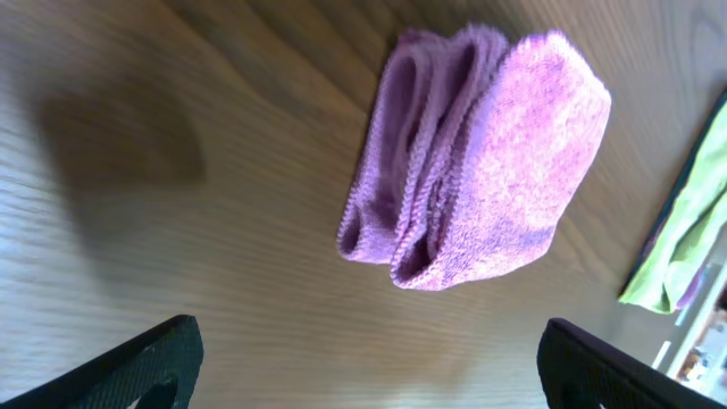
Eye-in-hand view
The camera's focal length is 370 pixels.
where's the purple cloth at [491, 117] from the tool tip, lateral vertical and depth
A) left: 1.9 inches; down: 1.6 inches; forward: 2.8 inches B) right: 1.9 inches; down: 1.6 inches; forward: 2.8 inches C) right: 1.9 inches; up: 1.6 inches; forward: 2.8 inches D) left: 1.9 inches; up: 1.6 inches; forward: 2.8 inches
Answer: C) right: 1.9 inches; up: 1.6 inches; forward: 2.8 inches
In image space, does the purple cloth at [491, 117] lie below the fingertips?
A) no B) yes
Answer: A) no
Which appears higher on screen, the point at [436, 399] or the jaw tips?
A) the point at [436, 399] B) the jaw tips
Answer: B) the jaw tips
